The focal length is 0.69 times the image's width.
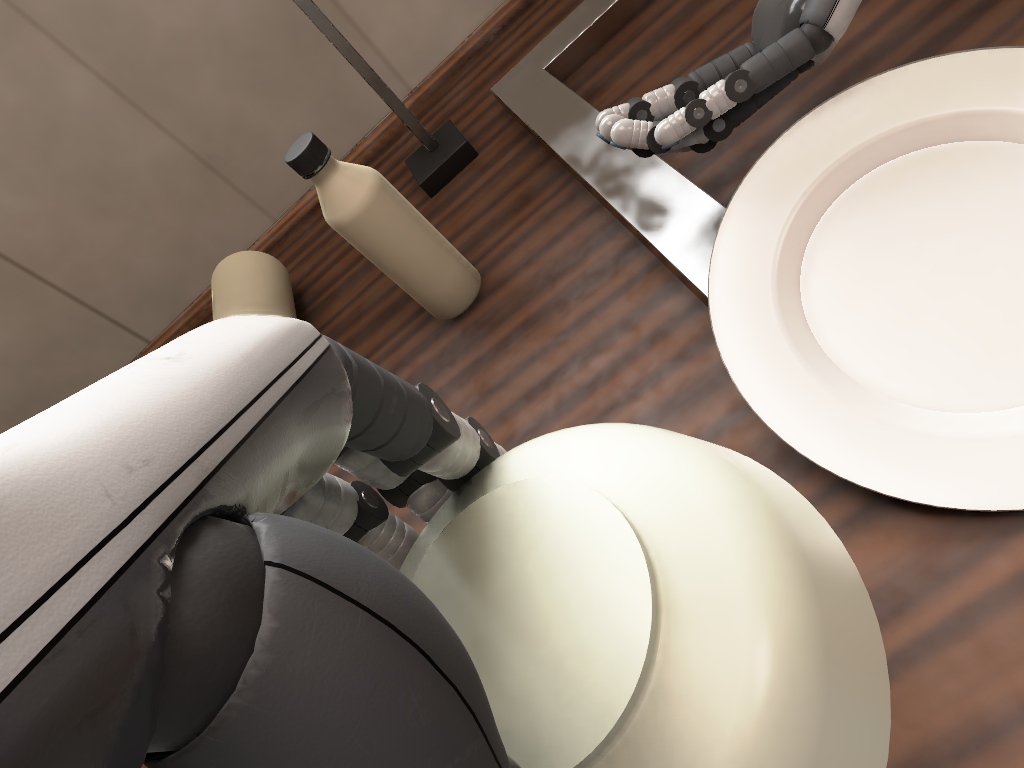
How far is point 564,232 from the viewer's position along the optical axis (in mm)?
696

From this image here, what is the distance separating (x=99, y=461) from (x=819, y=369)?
0.41 meters

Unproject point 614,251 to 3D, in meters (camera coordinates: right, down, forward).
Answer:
(0.092, -0.119, 0.640)

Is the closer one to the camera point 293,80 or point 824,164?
point 824,164

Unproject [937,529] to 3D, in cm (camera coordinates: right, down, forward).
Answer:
(22.7, 7.8, 37.9)

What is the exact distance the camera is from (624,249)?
633 mm

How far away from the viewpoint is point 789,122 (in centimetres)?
59.4

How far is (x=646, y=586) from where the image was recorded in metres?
0.18

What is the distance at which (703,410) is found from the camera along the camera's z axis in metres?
0.50

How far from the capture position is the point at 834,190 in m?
0.45

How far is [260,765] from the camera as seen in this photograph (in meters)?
0.09

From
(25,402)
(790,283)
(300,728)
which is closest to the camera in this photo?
(300,728)

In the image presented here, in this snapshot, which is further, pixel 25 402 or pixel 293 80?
pixel 25 402

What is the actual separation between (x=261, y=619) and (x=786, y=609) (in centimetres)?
13.2

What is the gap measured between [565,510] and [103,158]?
974 millimetres

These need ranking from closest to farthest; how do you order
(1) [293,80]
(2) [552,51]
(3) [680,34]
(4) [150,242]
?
1. (3) [680,34]
2. (2) [552,51]
3. (1) [293,80]
4. (4) [150,242]

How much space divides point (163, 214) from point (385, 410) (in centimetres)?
96.1

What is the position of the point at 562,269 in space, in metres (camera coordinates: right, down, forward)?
(0.048, -0.108, 0.669)

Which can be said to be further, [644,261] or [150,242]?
[150,242]

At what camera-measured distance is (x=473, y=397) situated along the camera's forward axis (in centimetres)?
65.1

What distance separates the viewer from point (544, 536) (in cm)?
20.5

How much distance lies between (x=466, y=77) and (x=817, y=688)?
989 mm

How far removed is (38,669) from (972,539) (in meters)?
0.41
